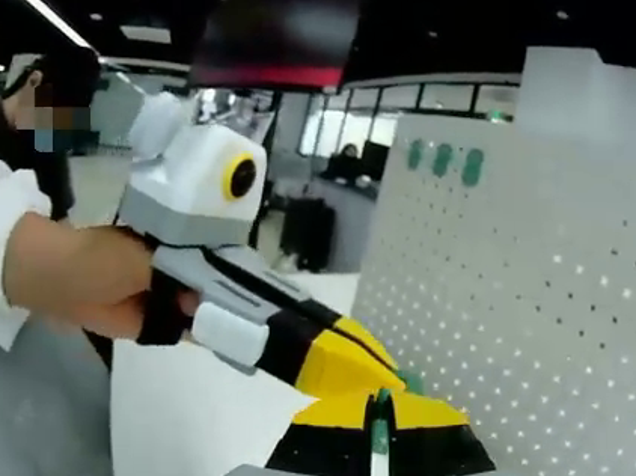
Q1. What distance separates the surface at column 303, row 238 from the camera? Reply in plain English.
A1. Somewhere near 2765 mm.

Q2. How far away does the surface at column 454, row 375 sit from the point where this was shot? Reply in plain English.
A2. Roughly 325 mm from the viewpoint.

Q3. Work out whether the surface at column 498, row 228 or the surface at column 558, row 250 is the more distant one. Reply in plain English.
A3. That would be the surface at column 498, row 228.

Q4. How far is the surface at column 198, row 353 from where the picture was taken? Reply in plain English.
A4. Somewhere near 406 mm.

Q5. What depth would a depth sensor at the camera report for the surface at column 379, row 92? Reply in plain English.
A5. Looks like 4680 mm.

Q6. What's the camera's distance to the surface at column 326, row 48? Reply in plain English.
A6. The depth is 647 mm.

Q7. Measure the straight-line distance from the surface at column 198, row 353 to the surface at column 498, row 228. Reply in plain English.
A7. Approximately 410 mm.

